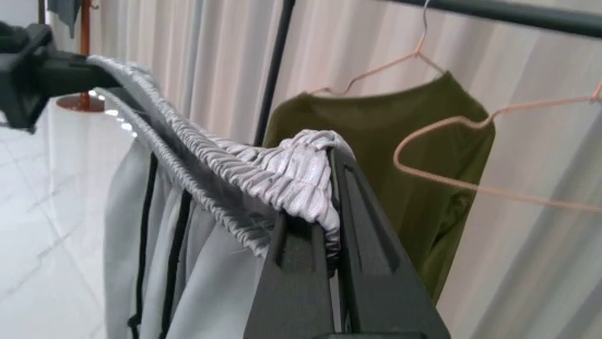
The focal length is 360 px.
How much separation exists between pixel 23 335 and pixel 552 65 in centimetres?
172.5

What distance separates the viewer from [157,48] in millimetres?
2091

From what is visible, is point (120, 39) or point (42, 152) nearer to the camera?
point (42, 152)

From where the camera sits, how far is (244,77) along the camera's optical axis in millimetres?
1736

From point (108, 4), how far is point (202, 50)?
4.001ft

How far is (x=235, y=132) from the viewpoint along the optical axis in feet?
5.99

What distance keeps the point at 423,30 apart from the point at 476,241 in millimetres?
716

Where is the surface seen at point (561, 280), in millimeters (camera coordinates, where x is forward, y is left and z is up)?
(1000, -737, -315)

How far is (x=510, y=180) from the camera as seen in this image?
3.518 ft

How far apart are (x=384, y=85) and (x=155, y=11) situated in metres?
1.49

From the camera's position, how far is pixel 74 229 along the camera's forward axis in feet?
4.91

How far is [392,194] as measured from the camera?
2.110 feet

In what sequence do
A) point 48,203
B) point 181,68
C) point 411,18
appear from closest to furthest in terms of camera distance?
1. point 411,18
2. point 48,203
3. point 181,68

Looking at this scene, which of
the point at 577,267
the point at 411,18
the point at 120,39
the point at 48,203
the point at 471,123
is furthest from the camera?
the point at 120,39

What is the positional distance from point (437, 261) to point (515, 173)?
0.53 metres

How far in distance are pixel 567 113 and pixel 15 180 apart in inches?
90.55

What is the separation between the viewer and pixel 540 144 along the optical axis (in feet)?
3.31

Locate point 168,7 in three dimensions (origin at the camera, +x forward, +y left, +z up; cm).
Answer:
(194.7, 73.7, 90.4)

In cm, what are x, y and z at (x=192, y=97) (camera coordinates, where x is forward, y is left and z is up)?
(196.0, 60.5, 39.8)

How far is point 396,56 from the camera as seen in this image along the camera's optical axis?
127.0 cm

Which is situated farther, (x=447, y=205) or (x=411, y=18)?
(x=411, y=18)

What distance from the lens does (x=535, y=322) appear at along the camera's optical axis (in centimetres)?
104.9
